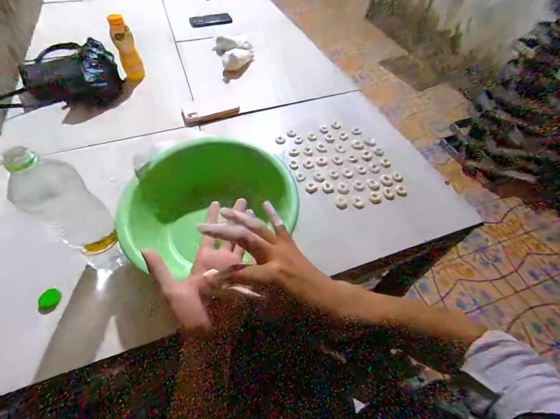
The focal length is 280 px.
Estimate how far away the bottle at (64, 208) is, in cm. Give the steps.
Opposite edges: (2, 163), (127, 260)
True span: about 24.1 cm
Span in the image = sqrt((127 - 2)^2 + (260 - 163)^2) = 158 px
Distance = focal length * true span / span in the image = 280 * 24.1 / 158 = 42.7 cm
